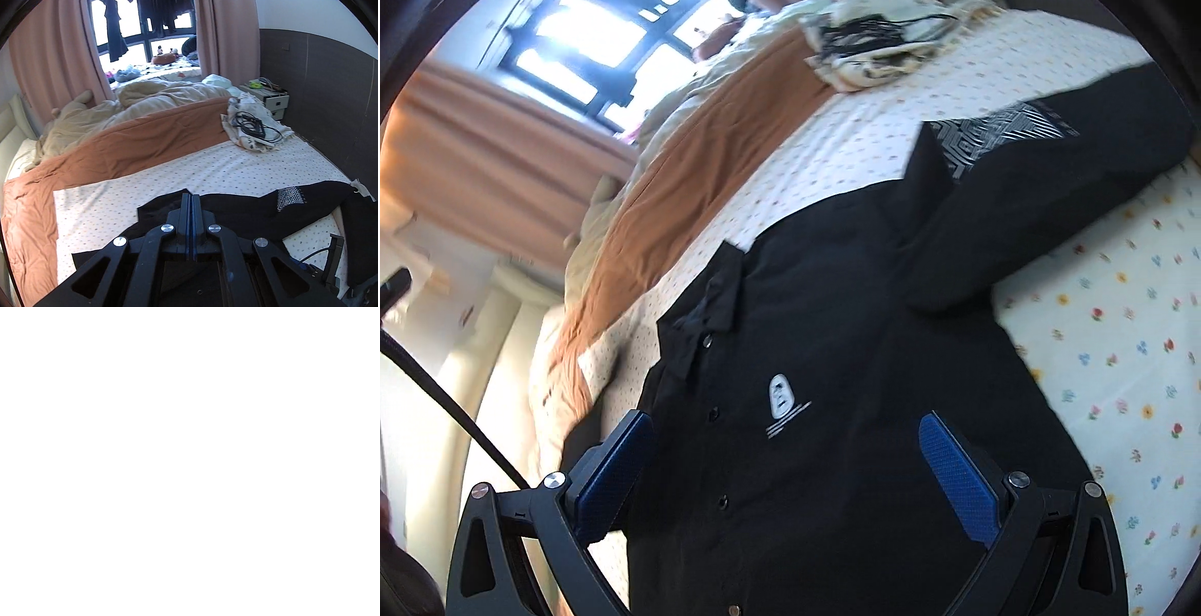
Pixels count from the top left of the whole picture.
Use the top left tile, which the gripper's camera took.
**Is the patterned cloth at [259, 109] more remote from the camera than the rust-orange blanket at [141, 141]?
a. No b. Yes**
b

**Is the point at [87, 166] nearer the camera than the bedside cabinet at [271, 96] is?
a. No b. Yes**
b

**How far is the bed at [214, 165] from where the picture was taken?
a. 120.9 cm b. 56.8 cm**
b

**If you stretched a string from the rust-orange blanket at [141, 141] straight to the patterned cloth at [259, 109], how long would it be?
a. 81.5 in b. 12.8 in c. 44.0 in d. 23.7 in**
d

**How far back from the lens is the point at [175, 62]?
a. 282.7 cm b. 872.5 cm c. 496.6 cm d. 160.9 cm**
d

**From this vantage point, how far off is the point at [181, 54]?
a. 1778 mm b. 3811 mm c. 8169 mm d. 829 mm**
a

